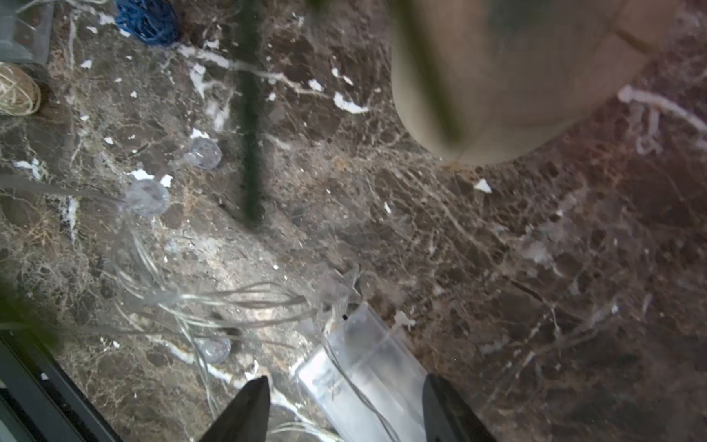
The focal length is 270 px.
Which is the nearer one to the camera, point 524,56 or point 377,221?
point 524,56

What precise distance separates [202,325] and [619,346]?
0.225 metres

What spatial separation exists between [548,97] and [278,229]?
136 millimetres

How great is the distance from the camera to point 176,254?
16.9 cm

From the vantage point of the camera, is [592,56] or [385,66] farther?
[385,66]

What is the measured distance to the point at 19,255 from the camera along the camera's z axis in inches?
7.30

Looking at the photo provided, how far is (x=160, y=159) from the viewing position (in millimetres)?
176

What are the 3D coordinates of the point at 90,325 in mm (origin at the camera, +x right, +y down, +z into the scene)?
(-179, 66, 174)

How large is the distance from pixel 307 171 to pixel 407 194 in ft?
0.193

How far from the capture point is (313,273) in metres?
0.157

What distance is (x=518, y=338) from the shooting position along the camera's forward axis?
0.141 m

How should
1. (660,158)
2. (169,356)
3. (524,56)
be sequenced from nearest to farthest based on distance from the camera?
(524,56) → (660,158) → (169,356)

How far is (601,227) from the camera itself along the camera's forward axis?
14.1cm

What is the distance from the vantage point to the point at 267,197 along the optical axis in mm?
165

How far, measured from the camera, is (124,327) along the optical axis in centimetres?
17.1

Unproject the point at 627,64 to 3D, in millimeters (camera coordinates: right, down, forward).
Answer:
(96, -51, 104)

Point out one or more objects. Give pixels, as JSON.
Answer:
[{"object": "string light", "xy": [362, 367]}]

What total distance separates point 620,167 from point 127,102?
0.953 feet
